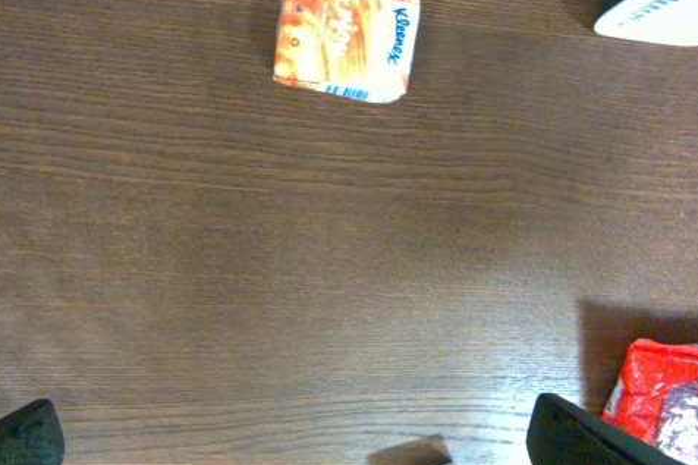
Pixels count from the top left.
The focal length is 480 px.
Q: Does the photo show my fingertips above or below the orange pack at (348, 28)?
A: below
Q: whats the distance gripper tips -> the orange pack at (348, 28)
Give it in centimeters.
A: 22.2
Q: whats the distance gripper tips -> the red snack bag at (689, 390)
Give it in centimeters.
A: 33.2
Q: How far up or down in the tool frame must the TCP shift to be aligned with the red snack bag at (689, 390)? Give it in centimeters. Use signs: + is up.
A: -14.0
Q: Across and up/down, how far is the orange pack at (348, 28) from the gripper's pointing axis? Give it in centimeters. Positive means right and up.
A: [2.7, 6.9]
